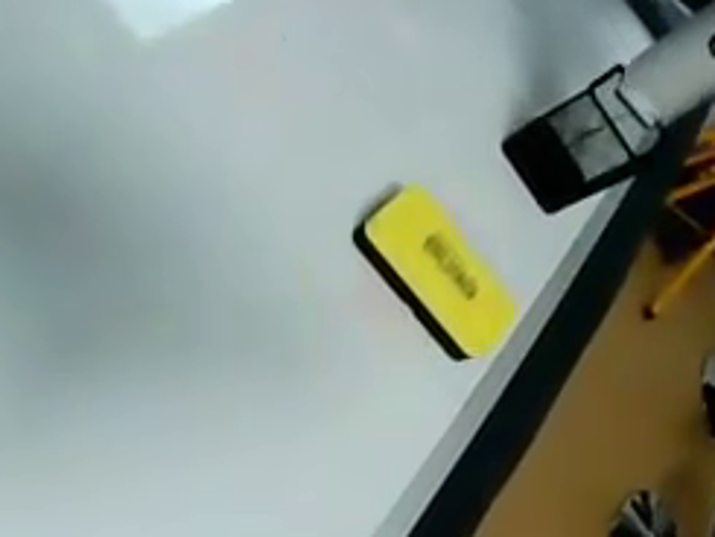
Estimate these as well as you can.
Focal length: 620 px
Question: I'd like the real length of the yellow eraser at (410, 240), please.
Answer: about 4.3 in

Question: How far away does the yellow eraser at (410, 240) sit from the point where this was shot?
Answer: about 14.2 in

